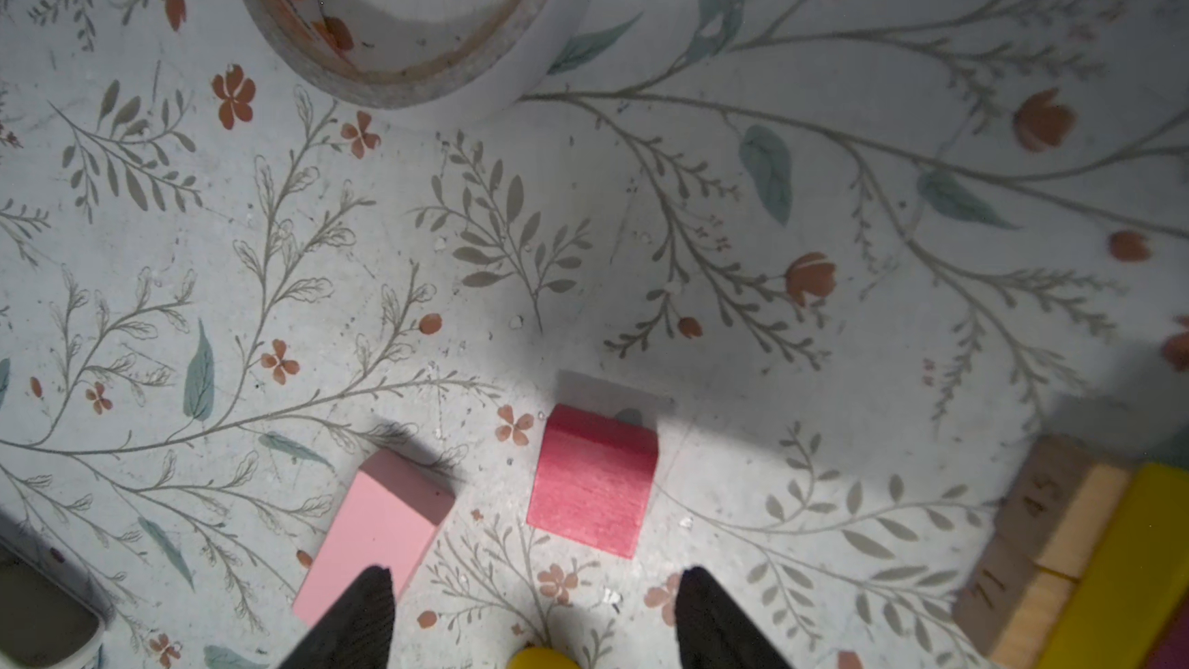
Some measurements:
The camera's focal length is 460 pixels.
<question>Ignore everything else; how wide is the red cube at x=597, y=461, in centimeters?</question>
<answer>Just about 3.0 centimeters.</answer>
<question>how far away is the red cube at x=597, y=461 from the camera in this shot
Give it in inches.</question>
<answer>Close to 4.7 inches.</answer>
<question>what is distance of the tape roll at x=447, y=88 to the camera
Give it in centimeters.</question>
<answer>The depth is 10.4 centimeters.</answer>
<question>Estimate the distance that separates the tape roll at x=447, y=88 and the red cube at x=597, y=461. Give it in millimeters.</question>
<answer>My estimate is 92 millimeters.</answer>
